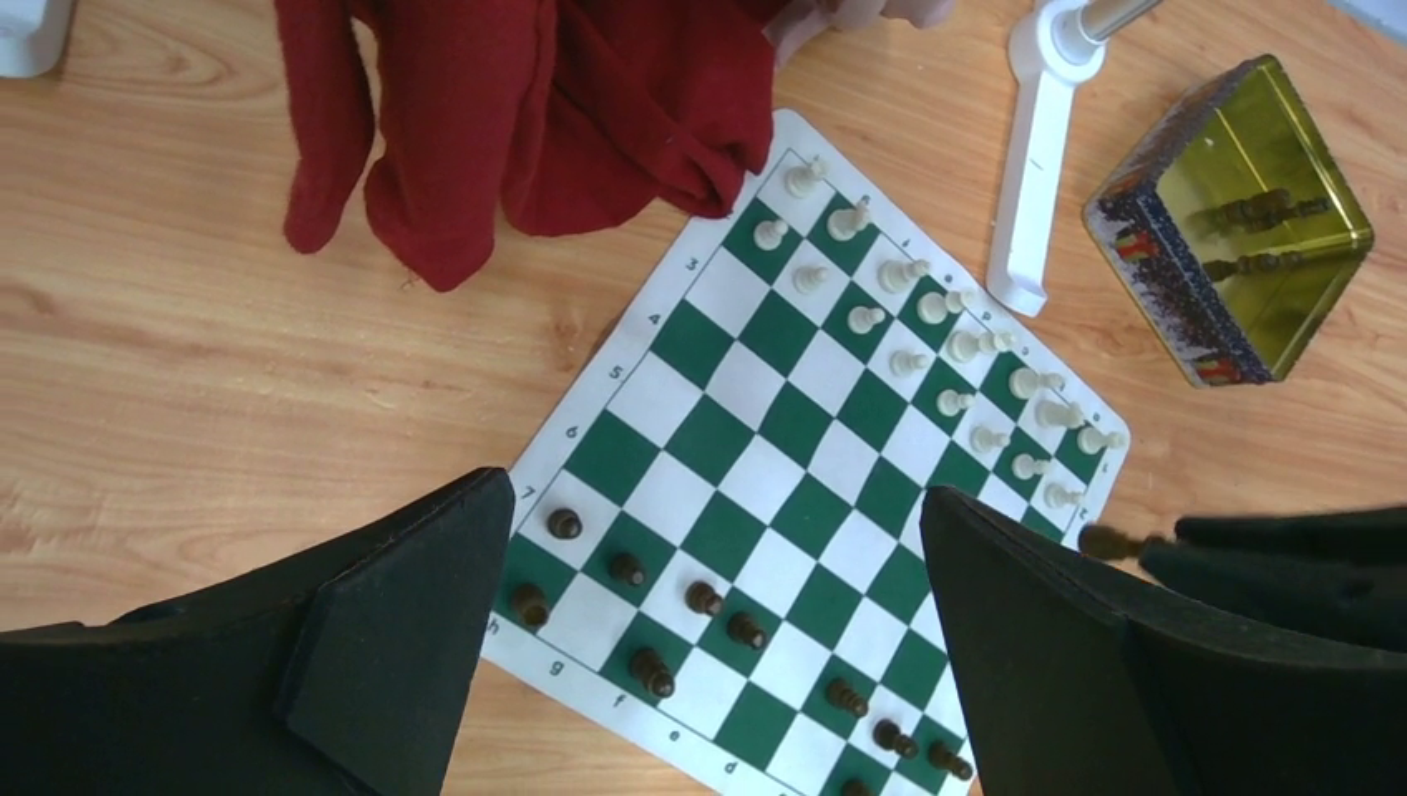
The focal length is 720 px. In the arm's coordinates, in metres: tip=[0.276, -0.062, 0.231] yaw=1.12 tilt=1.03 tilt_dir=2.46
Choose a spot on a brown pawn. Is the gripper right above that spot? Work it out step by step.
Brown pawn: at (647, 664)
Going straight down, the gripper lands at: (558, 488)
Offset right in the picture ~ 0.044 m
Offset up in the picture ~ -0.084 m
Picture right, in the arm's axes = (cos(yaw), sin(yaw)) = (cos(1.12), sin(1.12)) = (0.436, 0.900)
Picture up, in the arm's axes = (-sin(yaw), cos(yaw)) = (-0.900, 0.436)
Move = offset right * picture right + offset up * picture up = 0.044 * (0.436, 0.900) + (-0.084) * (-0.900, 0.436) = (0.095, 0.003) m
Target = tip + move = (0.276, -0.062) + (0.095, 0.003) = (0.371, -0.059) m
Length of the move = sqrt(0.095**2 + 0.003**2) = 0.095 m
Lined up (within 0.02 m)? 0.095 >= 0.02, so no
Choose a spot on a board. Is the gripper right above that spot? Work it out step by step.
Board: at (740, 448)
Going straight down, the gripper lands at: (558, 488)
Offset right in the picture ~ 0.097 m
Offset up in the picture ~ 0.022 m
Picture right, in the arm's axes = (cos(yaw), sin(yaw)) = (cos(1.12), sin(1.12)) = (0.436, 0.900)
Picture up, in the arm's axes = (-sin(yaw), cos(yaw)) = (-0.900, 0.436)
Move = offset right * picture right + offset up * picture up = 0.097 * (0.436, 0.900) + 0.022 * (-0.900, 0.436) = (0.022, 0.097) m
Target = tip + move = (0.276, -0.062) + (0.022, 0.097) = (0.298, 0.035) m
Length of the move = sqrt(0.022**2 + 0.097**2) = 0.099 m
Lined up (within 0.02 m)? 0.099 >= 0.02, so no
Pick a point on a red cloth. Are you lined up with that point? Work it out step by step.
Red cloth: at (573, 108)
Going straight down, the gripper lands at: (558, 488)
Offset right in the picture ~ -0.003 m
Offset up in the picture ~ 0.185 m
Picture right, in the arm's axes = (cos(yaw), sin(yaw)) = (cos(1.12), sin(1.12)) = (0.436, 0.900)
Picture up, in the arm's axes = (-sin(yaw), cos(yaw)) = (-0.900, 0.436)
Move = offset right * picture right + offset up * picture up = -0.003 * (0.436, 0.900) + 0.185 * (-0.900, 0.436) = (-0.168, 0.078) m
Target = tip + move = (0.276, -0.062) + (-0.168, 0.078) = (0.108, 0.016) m
Length of the move = sqrt((-0.168)**2 + 0.078**2) = 0.185 m
Lined up (within 0.02 m)? 0.185 >= 0.02, so no
